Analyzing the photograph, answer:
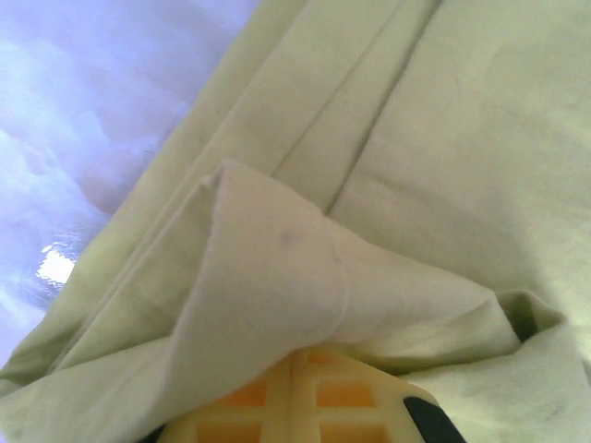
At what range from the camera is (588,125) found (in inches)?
4.89

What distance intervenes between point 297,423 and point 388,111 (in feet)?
0.322

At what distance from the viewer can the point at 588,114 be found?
0.407 feet

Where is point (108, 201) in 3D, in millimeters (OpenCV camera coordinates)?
(-60, -8, 121)

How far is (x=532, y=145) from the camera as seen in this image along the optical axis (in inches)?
4.97

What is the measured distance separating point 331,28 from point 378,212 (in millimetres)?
61

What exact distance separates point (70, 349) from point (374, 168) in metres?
0.115

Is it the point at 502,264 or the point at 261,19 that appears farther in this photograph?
the point at 502,264

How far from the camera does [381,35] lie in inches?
4.59

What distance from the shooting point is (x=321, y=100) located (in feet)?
0.388

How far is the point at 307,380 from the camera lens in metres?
0.071

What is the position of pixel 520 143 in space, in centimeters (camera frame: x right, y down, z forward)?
(8.1, -2.8, 12.6)

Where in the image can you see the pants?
[278, 267]

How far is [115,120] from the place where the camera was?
0.114 m

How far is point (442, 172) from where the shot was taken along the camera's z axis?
0.124m

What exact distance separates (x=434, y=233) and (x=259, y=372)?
0.269ft
